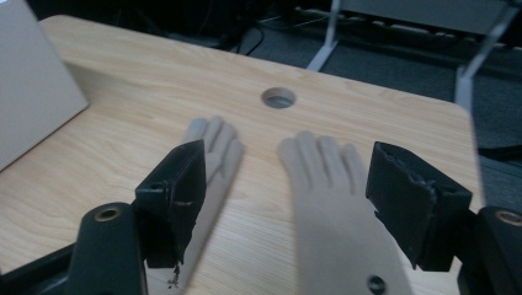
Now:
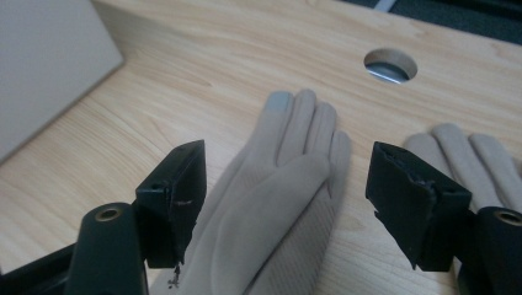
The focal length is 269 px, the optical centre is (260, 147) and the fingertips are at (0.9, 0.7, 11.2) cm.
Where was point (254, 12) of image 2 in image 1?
[188, 67]
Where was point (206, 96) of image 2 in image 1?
[149, 125]
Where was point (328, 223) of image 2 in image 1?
[221, 194]
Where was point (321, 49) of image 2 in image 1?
[233, 90]
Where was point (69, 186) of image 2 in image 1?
[44, 189]
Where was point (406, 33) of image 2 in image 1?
[292, 77]
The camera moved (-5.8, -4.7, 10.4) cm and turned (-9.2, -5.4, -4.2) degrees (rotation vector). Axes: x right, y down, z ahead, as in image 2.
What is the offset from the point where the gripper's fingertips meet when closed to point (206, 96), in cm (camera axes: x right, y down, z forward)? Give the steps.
In image 1: (149, 125)
Lens distortion: small
Without the rotation = (149, 125) rotated by (9.2, 5.4, 4.2) degrees = (178, 75)
Parallax in x = 178 - 206 = -28 px
Pixels from centre = 178 - 260 = -82 px
Depth = (focal length · move right - pixels from centre · move ahead) / parallax = (269 · (-5.8) - (-82) · 10.4) / (-28) = (-1560.2 - (-852.8)) / (-28) = -707.4 / (-28) = 25.3 cm
Right of the camera = (x - centre x) · depth / focal length = (206 - 260) · 25.3 / 269 = -5.1 cm
Down from the camera = (y - centre y) · depth / focal length = (96 - 147) · 25.3 / 269 = -4.8 cm
From the fingertips = (right, down, depth) - fingertips = (-5.1, -4.8, 25.3) - (0.9, 0.7, 11.2) = (-6.0, -5.5, 14.1) cm
If I closed now, would that point be between the fingertips? no
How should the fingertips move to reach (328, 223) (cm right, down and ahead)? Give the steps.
In image 1: (221, 194)
Lens distortion: small
Without the rotation = (221, 194) rotated by (9.2, 5.4, 4.2) degrees = (245, 148)
Parallax in x = 245 - 328 = -83 px
Pixels from centre = 245 - 260 = -15 px
Depth = (focal length · move right - pixels from centre · move ahead) / parallax = (269 · (-5.8) - (-15) · 10.4) / (-83) = (-1560.2 - (-156)) / (-83) = -1404.2 / (-83) = 16.9 cm
Right of the camera = (x - centre x) · depth / focal length = (328 - 260) · 16.9 / 269 = 4.3 cm
Down from the camera = (y - centre y) · depth / focal length = (223 - 147) · 16.9 / 269 = 4.8 cm
From the fingertips = (right, down, depth) - fingertips = (4.3, 4.8, 16.9) - (0.9, 0.7, 11.2) = (3.4, 4.1, 5.7) cm
If I closed now, would that point be between the fingertips? no
